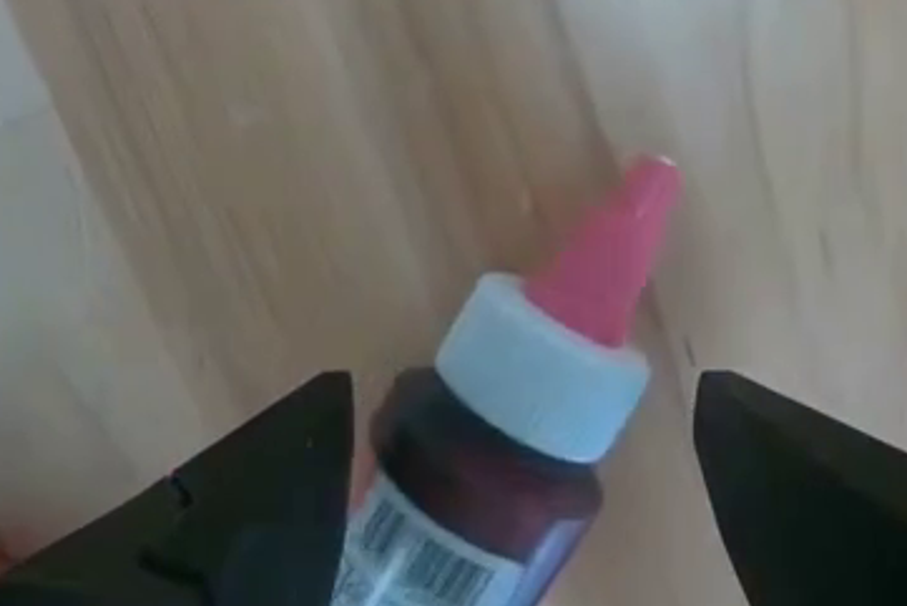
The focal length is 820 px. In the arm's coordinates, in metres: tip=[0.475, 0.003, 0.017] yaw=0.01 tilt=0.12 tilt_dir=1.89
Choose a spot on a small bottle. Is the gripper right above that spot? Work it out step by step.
Small bottle: pixel (498, 423)
Where the gripper would land: (526, 402)
Gap right in the image ~ -0.004 m
Gap up in the image ~ 0.000 m
Image right, in the arm's axes = (cos(yaw), sin(yaw)) = (cos(0.01), sin(0.01)) = (1.000, 0.010)
Image up, in the arm's axes = (-sin(yaw), cos(yaw)) = (-0.010, 1.000)
Move = gap right * image right + gap up * image up = -0.004 * (1.000, 0.010) + 0.000 * (-0.010, 1.000) = (-0.004, 0.000) m
New position = tip + move = (0.475, 0.003) + (-0.004, 0.000) = (0.471, 0.003) m
Distance to move = sqrt((-0.004)**2 + 0.000**2) = 0.004 m
Lined up (within 0.02 m)? 0.004 < 0.02, so yes
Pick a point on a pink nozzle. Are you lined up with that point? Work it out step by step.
Pink nozzle: pixel (586, 290)
Where the gripper would land: (526, 402)
Gap right in the image ~ 0.007 m
Gap up in the image ~ 0.015 m
Image right, in the arm's axes = (cos(yaw), sin(yaw)) = (cos(0.01), sin(0.01)) = (1.000, 0.010)
Image up, in the arm's axes = (-sin(yaw), cos(yaw)) = (-0.010, 1.000)
Move = gap right * image right + gap up * image up = 0.007 * (1.000, 0.010) + 0.015 * (-0.010, 1.000) = (0.007, 0.015) m
New position = tip + move = (0.475, 0.003) + (0.007, 0.015) = (0.482, 0.018) m
Distance to move = sqrt(0.007**2 + 0.015**2) = 0.017 m
Lined up (within 0.02 m)? 0.017 < 0.02, so yes
